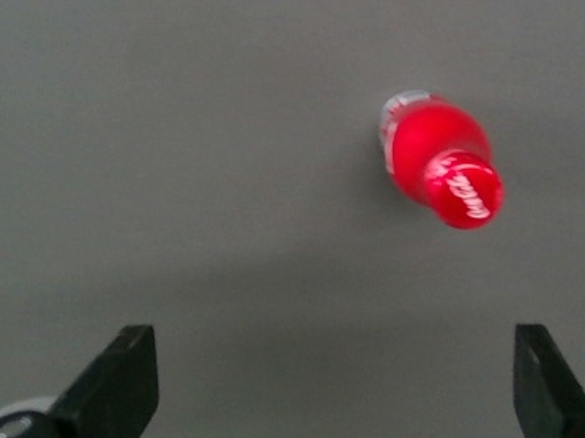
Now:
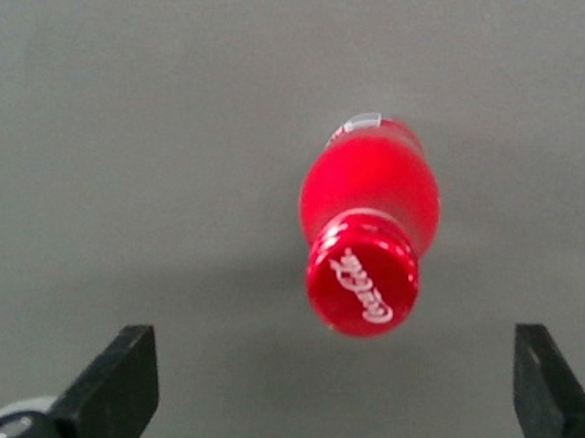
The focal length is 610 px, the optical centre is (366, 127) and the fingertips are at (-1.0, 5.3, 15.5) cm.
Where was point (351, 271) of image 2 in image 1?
[461, 185]
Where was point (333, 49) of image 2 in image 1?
[381, 43]
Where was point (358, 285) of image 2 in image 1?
[466, 194]
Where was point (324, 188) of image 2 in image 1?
[411, 141]
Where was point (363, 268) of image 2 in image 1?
[470, 183]
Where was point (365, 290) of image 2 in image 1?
[470, 197]
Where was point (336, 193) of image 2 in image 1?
[425, 142]
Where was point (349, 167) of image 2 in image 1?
[428, 125]
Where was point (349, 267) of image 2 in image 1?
[460, 182]
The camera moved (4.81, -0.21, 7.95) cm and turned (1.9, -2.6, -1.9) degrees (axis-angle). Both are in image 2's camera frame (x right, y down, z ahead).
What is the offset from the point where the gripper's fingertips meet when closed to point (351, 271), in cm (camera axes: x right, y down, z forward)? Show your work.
In image 1: (461, 185)
Lens distortion: small
Without the rotation = (461, 185) rotated by (-1.9, 2.6, 1.9) degrees = (488, 210)
Disparity in x = 488 − 351 = 137 px
Pixels from centre = 488 − 366 = 122 px
Depth = (focal length × move right − pixels from centre × move ahead) / disparity = (610 × 4.81 − 122 × 7.95) / 137 = (2934.1 − 969.9) / 137 = 1964.2 / 137 = 14.3 cm
Right of the camera = (x − centre x) × depth / focal length = (351 − 366) × 14.3 / 610 = -0.4 cm
Down from the camera = (y − centre y) × depth / focal length = (271 − 127) × 14.3 / 610 = 3.4 cm
From the fingertips = (right, down, depth) − fingertips = (-0.4, 3.4, 14.3) − (-1.0, 5.3, 15.5) = (0.6, -1.9, -1.2) cm
Between the fingers? no
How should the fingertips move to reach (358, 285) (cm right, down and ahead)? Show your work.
In image 1: (466, 194)
Lens distortion: small
Without the rotation = (466, 194) rotated by (-1.9, 2.6, 1.9) degrees = (492, 219)
Disparity in x = 492 − 358 = 134 px
Pixels from centre = 492 − 366 = 126 px
Depth = (focal length × move right − pixels from centre × move ahead) / disparity = (610 × 4.81 − 126 × 7.95) / 134 = (2934.1 − 1001.7) / 134 = 1932.4 / 134 = 14.4 cm
Right of the camera = (x − centre x) × depth / focal length = (358 − 366) × 14.4 / 610 = -0.2 cm
Down from the camera = (y − centre y) × depth / focal length = (285 − 127) × 14.4 / 610 = 3.7 cm
From the fingertips = (right, down, depth) − fingertips = (-0.2, 3.7, 14.4) − (-1.0, 5.3, 15.5) = (0.8, -1.6, -1.1) cm
Between the fingers? maybe
